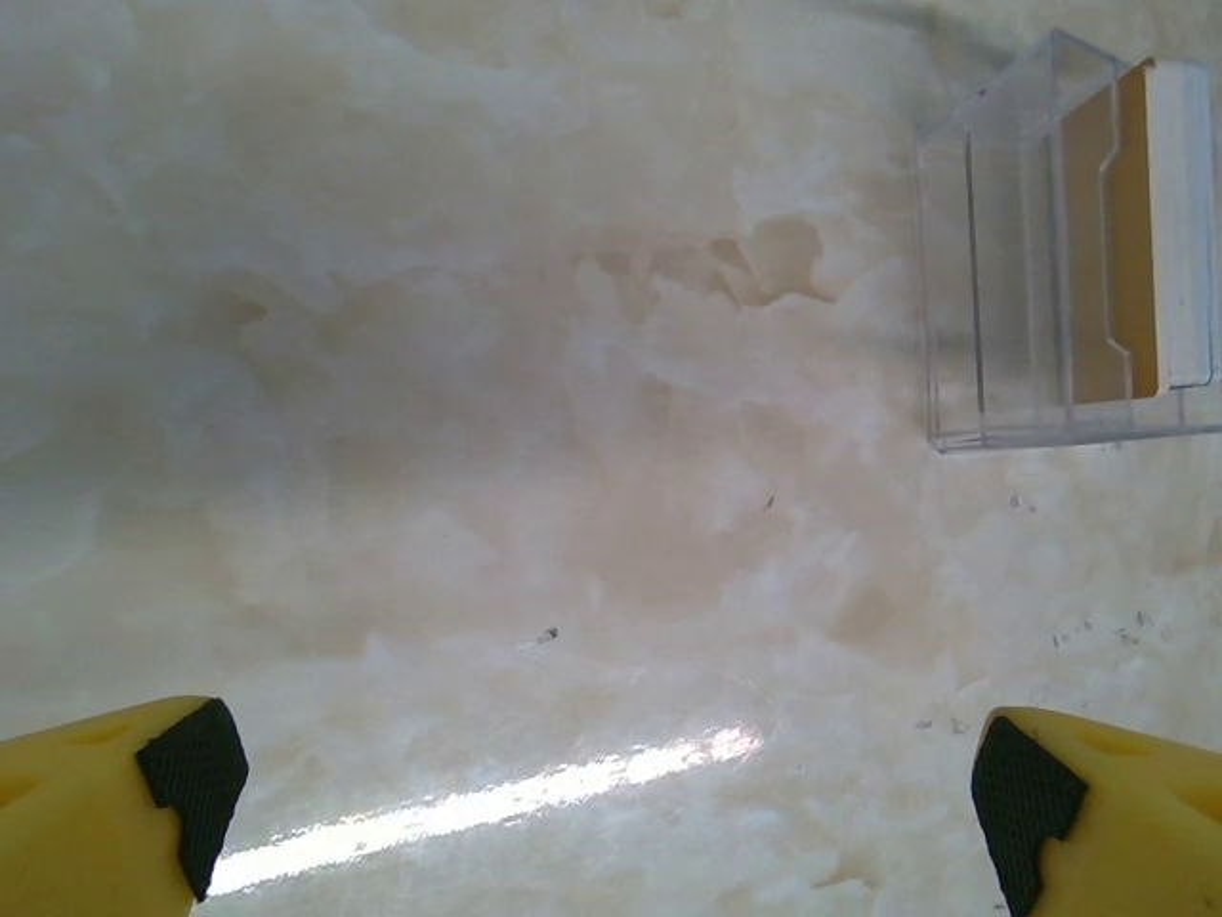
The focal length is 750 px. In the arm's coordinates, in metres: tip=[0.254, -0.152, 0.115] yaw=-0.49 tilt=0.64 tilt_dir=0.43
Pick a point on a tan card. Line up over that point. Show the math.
Tan card: at (1108, 251)
Spot straight below the gripper: (435, 616)
Error right in the image ≈ 0.172 m
Error up in the image ≈ 0.100 m
Image right, in the arm's axes = (cos(yaw), sin(yaw)) = (cos(-0.49), sin(-0.49)) = (0.882, -0.471)
Image up, in the arm's axes = (-sin(yaw), cos(yaw)) = (0.471, 0.882)
Move = error right * image right + error up * image up = 0.172 * (0.882, -0.471) + 0.100 * (0.471, 0.882) = (0.199, 0.007) m
Goal = tip + move = (0.254, -0.152) + (0.199, 0.007) = (0.453, -0.145) m
Length of the move = sqrt(0.199^2 + 0.007^2) = 0.199 m
Lined up before the move (within 0.02 m)? 0.199 >= 0.02, so no
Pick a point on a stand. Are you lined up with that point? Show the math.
Stand: at (993, 287)
Spot straight below the gripper: (435, 616)
Error right in the image ≈ 0.192 m
Error up in the image ≈ 0.105 m
Image right, in the arm's axes = (cos(yaw), sin(yaw)) = (cos(-0.49), sin(-0.49)) = (0.882, -0.471)
Image up, in the arm's axes = (-sin(yaw), cos(yaw)) = (0.471, 0.882)
Move = error right * image right + error up * image up = 0.192 * (0.882, -0.471) + 0.105 * (0.471, 0.882) = (0.219, 0.002) m
Goal = tip + move = (0.254, -0.152) + (0.219, 0.002) = (0.473, -0.150) m
Length of the move = sqrt(0.219^2 + 0.002^2) = 0.219 m
Lined up (within 0.02 m)? 0.219 >= 0.02, so no
